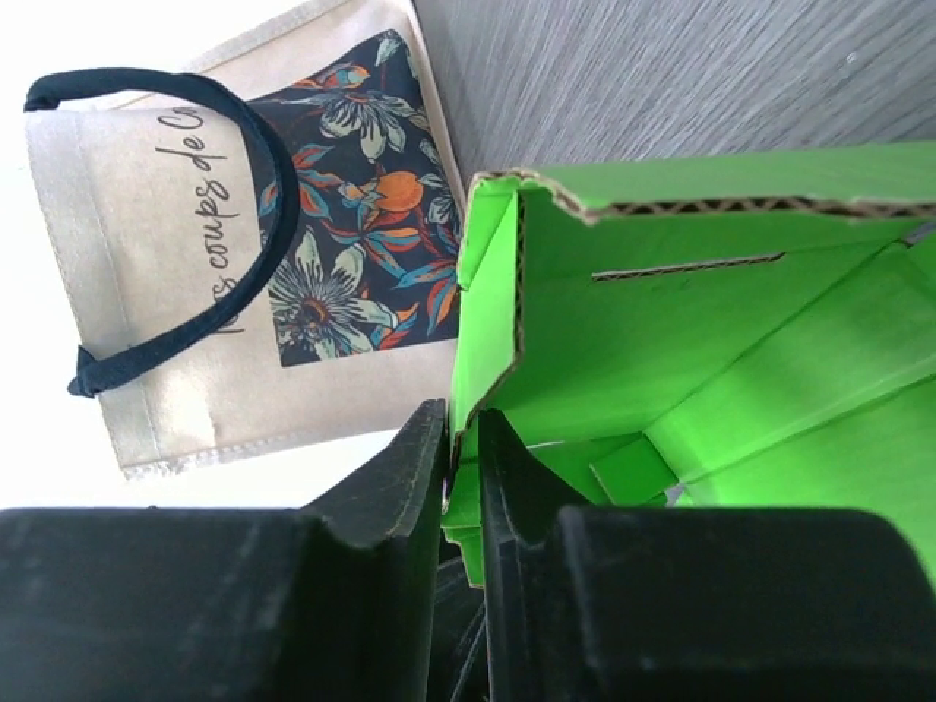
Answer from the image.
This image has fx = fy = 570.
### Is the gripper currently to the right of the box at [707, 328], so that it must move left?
no

